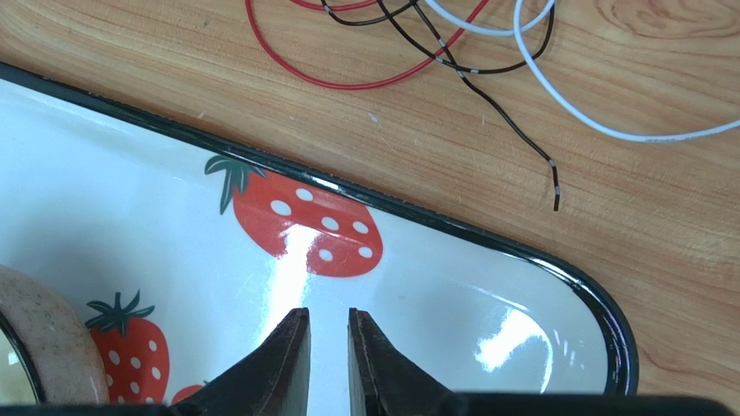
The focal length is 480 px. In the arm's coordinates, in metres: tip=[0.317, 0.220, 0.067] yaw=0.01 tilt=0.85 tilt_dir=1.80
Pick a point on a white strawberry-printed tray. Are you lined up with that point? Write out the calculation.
White strawberry-printed tray: at (187, 235)
Spot straight below the gripper: (357, 300)
Gap right in the picture ≈ -0.077 m
Gap up in the picture ≈ 0.027 m
Picture right, in the arm's axes = (cos(yaw), sin(yaw)) = (cos(0.01), sin(0.01)) = (1.000, 0.010)
Picture up, in the arm's axes = (-sin(yaw), cos(yaw)) = (-0.010, 1.000)
Move = gap right * picture right + gap up * picture up = -0.077 * (1.000, 0.010) + 0.027 * (-0.010, 1.000) = (-0.077, 0.026) m
Goal = tip + move = (0.317, 0.220) + (-0.077, 0.026) = (0.240, 0.246) m
Distance to move = sqrt((-0.077)^2 + 0.026^2) = 0.081 m
Lined up (within 0.02 m)? 0.081 >= 0.02, so no
